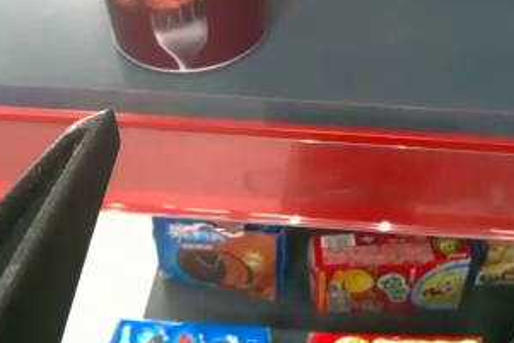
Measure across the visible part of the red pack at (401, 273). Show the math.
True size ≈ 16.2 cm
Opposite edges: (311, 273), (472, 273)
Size in the image = 472 - 311 = 161 px
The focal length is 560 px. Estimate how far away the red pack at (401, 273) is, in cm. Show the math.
Distance = focal length * true size / size in the image = 560 * 16.2 / 161 = 56.3 cm
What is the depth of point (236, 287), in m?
0.621
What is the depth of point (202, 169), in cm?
22.1
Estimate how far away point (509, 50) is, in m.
0.233
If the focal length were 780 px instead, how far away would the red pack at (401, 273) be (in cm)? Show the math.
Distance = focal length * true size / size in the image = 780 * 16.2 / 161 = 78.5 cm
